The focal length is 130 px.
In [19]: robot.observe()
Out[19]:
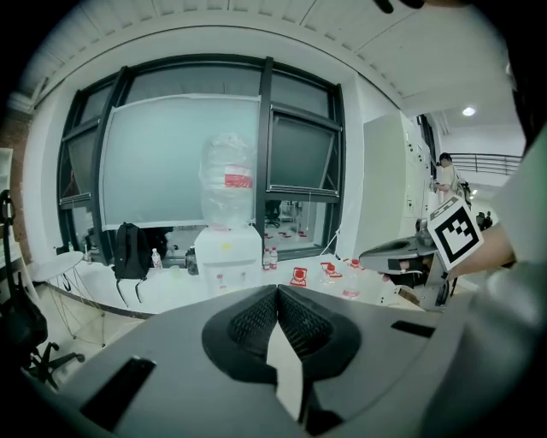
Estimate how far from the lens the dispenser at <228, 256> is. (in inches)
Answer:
21.6 inches.
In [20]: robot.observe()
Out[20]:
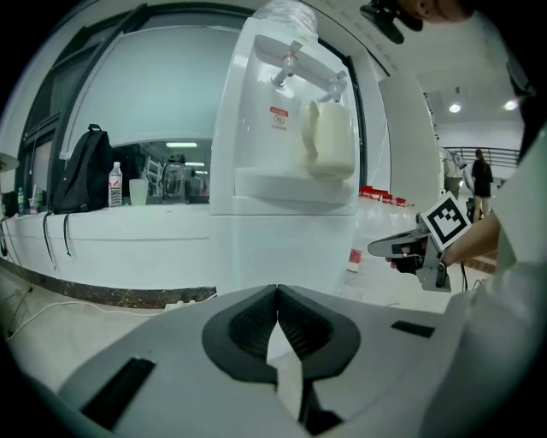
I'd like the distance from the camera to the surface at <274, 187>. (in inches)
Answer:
6.1 inches.
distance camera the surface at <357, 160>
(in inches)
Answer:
9.9 inches.
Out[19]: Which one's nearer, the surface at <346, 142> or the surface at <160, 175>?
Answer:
The surface at <160, 175>.
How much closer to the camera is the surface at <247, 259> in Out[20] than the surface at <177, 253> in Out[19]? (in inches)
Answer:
36.5 inches.
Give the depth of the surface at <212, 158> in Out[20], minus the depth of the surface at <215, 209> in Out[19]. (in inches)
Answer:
-15.7 inches.
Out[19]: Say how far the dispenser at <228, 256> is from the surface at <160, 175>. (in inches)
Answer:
40.0 inches.
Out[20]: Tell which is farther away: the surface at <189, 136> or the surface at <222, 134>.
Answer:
The surface at <189, 136>.
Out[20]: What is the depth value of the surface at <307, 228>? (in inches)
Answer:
8.1 inches.
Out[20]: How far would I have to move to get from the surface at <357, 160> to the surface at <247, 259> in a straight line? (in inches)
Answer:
12.1 inches.
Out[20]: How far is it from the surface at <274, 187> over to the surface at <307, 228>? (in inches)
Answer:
3.6 inches.
